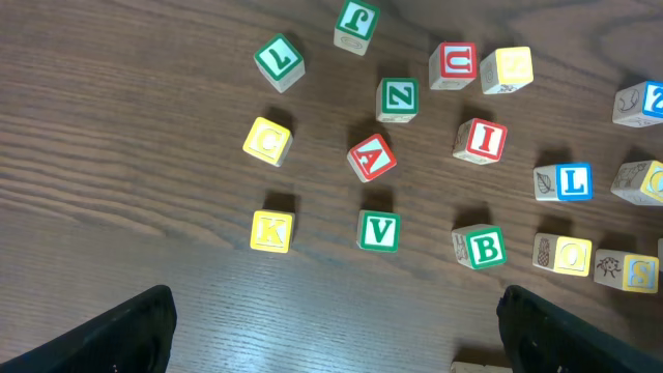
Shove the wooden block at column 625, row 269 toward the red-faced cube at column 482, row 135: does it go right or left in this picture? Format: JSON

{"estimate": "left"}

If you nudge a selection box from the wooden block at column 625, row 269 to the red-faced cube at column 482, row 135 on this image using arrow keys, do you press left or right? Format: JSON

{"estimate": "left"}

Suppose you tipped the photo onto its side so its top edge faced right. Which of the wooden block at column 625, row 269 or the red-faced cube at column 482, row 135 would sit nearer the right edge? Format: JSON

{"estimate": "the red-faced cube"}

